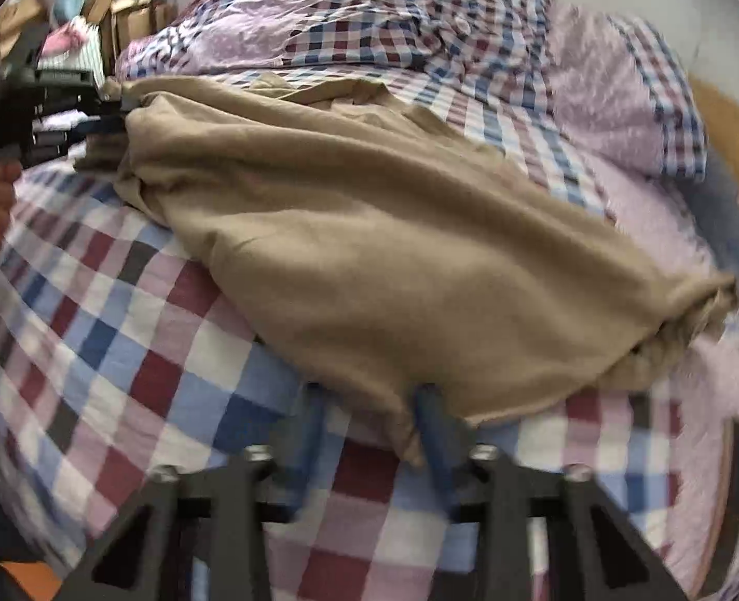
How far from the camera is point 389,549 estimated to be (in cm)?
9.3

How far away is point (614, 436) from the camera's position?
12.2cm

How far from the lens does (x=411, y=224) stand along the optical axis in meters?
0.135

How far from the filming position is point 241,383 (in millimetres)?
121

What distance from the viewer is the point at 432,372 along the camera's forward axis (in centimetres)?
11.7

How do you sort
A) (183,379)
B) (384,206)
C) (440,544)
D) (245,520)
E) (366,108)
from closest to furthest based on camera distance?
(245,520) → (440,544) → (183,379) → (384,206) → (366,108)

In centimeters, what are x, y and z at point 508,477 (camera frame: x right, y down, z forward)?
(3.5, 4.4, 6.5)

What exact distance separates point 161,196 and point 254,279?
0.356ft

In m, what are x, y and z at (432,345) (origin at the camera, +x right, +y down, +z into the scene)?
(0.023, 0.016, 0.116)

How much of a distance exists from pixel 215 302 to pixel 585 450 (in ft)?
0.636

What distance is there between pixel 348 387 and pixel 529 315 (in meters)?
0.082

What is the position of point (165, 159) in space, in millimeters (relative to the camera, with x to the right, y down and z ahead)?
(-126, -88, 154)

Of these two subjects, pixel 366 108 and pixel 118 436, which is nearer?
pixel 118 436

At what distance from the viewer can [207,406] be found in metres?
0.114

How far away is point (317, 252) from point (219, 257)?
45 millimetres

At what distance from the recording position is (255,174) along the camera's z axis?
14.9 cm

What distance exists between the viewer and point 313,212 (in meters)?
0.140

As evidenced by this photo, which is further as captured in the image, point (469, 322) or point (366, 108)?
point (366, 108)

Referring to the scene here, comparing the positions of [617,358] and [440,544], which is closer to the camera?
[440,544]

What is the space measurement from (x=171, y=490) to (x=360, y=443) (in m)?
0.077

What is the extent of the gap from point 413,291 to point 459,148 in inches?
8.60

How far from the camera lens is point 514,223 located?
13.4 cm

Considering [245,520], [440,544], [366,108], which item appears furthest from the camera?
[366,108]
